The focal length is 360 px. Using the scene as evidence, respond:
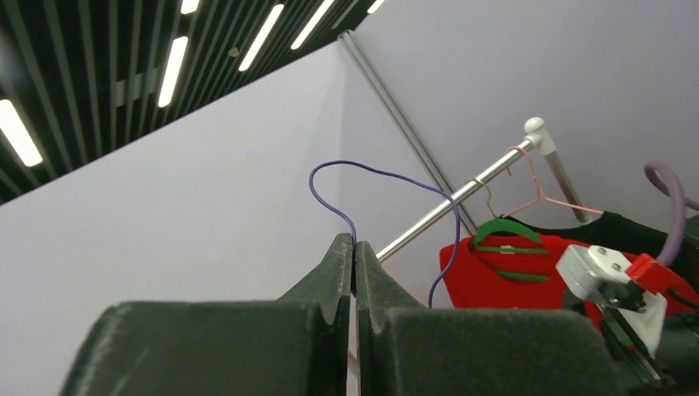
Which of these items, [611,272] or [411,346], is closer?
[411,346]

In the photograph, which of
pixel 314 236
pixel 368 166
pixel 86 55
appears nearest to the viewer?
pixel 314 236

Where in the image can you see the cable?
(371, 170)

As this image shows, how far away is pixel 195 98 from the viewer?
11.719 ft

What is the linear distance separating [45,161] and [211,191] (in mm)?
2992

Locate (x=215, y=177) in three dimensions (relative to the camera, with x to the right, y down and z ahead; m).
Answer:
(-0.273, -0.046, 0.691)

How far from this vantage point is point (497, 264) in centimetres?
65.3

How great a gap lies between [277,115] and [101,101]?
8.298ft

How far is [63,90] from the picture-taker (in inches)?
88.07

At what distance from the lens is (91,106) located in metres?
2.557

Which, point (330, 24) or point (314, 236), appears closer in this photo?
point (314, 236)

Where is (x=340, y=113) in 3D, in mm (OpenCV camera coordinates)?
(-37, -217, 879)

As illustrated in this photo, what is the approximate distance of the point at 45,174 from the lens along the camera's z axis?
2887 millimetres

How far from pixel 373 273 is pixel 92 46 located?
269.6 cm

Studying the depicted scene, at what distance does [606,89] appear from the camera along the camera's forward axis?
0.654 metres

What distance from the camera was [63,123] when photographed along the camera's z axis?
2.509 meters

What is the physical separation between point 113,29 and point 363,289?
103.97 inches

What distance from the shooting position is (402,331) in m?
0.033
